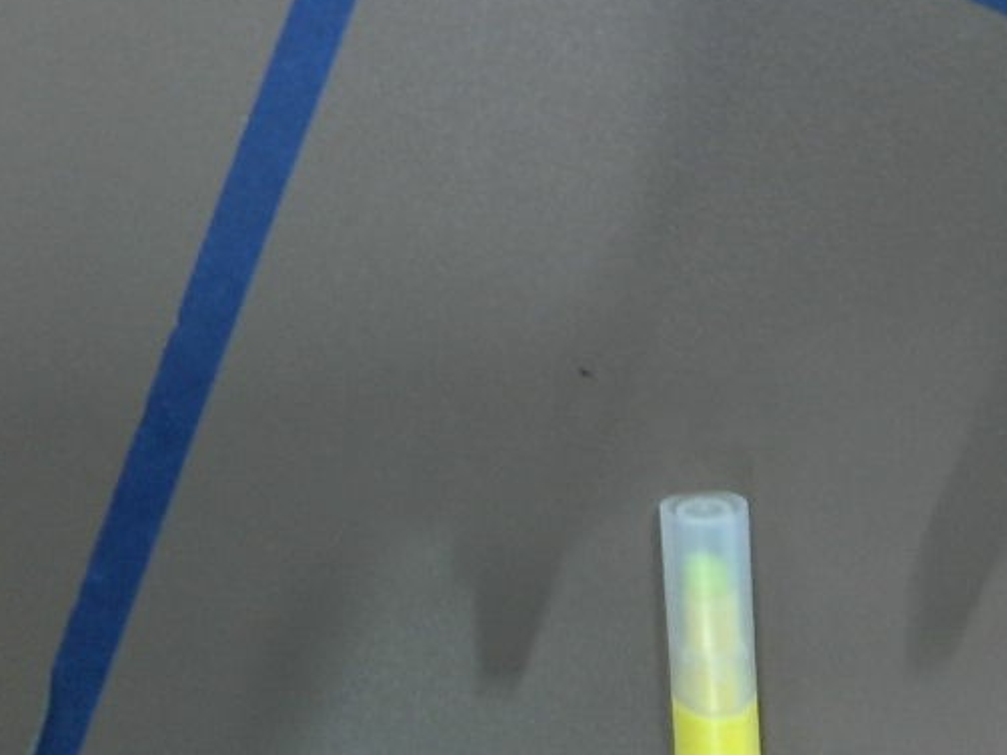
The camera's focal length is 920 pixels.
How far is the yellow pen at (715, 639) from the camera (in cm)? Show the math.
Physical size ≈ 1.5 cm
Endpoints: (670, 642), (754, 638)
Apparent size = √((754 − 670)² + (642 − 638)²) = 84 px
Distance from the camera = focal length × physical size ÷ apparent size = 920 × 1.5 ÷ 84 = 16.4 cm
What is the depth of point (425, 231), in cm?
15.9
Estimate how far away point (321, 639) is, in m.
0.17
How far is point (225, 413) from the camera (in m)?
0.16
